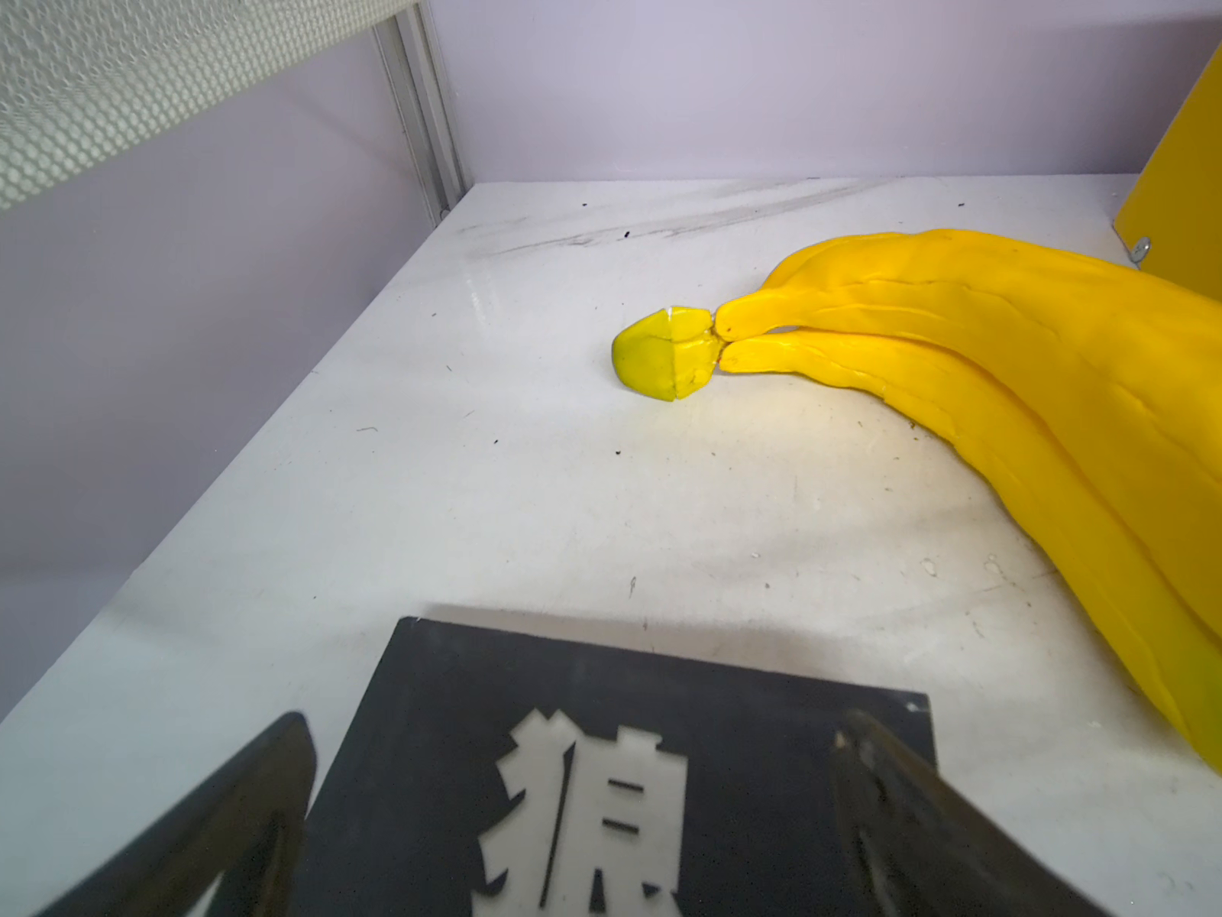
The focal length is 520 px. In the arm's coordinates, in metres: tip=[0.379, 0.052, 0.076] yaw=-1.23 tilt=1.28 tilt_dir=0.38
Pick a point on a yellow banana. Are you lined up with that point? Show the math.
Yellow banana: at (1174, 393)
Spot straight below the gripper: (601, 804)
Offset right in the picture ≈ 0.135 m
Offset up in the picture ≈ 0.055 m
Picture right, in the arm's axes = (cos(yaw), sin(yaw)) = (cos(-1.23), sin(-1.23)) = (0.334, -0.942)
Picture up, in the arm's axes = (-sin(yaw), cos(yaw)) = (0.942, 0.334)
Move = offset right × picture right + offset up × picture up = 0.135 × (0.334, -0.942) + 0.055 × (0.942, 0.334) = (0.097, -0.109) m
Goal = tip + move = (0.379, 0.052) + (0.097, -0.109) = (0.476, -0.057) m
Length of the move = √(0.097² + (-0.109)²) = 0.146 m
Lined up (within 0.02 m)? 0.146 ≥ 0.02, so no
